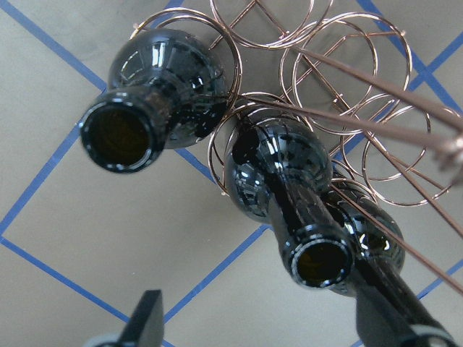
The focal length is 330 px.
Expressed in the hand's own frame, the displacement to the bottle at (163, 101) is 0.040 metres to the left, 0.090 metres up and 0.020 metres back.
